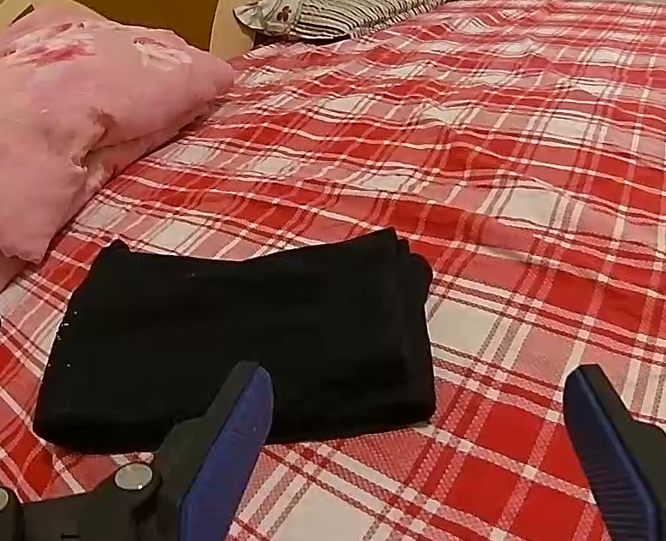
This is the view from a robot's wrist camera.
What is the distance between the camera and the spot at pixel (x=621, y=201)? Estimated at 38.9 centimetres.
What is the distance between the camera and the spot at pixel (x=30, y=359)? Estimated at 36.2 centimetres.
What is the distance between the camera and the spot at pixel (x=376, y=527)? Estimated at 24.0 centimetres.
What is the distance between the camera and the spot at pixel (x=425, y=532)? Estimated at 23.2 centimetres.
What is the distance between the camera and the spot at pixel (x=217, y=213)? Estimated at 48.9 centimetres.
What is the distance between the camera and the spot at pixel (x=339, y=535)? Estimated at 24.1 centimetres.
